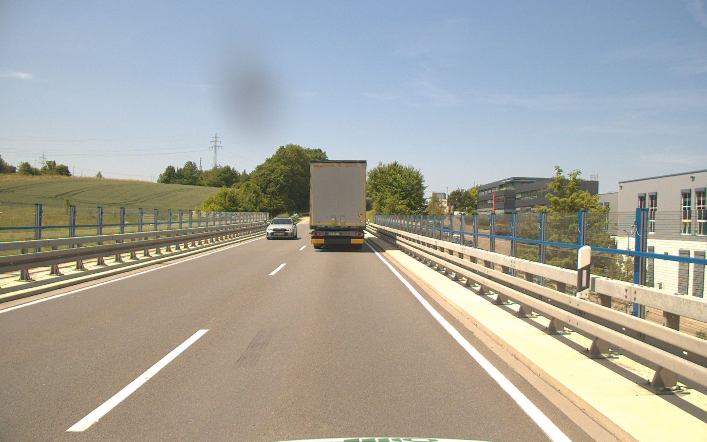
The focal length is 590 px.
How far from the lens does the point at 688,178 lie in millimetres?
72731

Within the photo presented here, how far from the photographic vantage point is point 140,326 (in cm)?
858

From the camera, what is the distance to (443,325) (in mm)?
8896

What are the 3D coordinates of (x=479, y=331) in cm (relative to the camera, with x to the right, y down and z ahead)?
(169, 152, 833)

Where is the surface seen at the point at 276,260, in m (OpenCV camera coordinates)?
(-2.90, 1.46, 20.86)

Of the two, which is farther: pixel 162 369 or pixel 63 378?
pixel 162 369

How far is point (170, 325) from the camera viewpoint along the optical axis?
870 centimetres

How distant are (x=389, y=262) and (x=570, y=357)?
1446 centimetres

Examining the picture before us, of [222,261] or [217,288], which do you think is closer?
[217,288]

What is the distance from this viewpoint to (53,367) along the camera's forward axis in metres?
6.23

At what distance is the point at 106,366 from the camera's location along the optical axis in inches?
248

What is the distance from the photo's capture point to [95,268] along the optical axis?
53.1ft

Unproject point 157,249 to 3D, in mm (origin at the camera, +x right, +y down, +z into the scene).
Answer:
(-7488, 1156, 22100)

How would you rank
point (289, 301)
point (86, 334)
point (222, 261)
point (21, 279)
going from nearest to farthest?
point (86, 334) → point (289, 301) → point (21, 279) → point (222, 261)

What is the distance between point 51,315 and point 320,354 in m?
5.25

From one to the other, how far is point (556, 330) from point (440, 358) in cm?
195

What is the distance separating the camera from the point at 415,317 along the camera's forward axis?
9.50 m

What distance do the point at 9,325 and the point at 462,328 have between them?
6.58m

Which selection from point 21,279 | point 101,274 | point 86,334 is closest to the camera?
point 86,334

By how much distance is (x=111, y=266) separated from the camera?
17106mm

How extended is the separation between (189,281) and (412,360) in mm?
8934

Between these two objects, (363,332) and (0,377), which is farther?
(363,332)

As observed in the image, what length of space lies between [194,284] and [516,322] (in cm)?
799
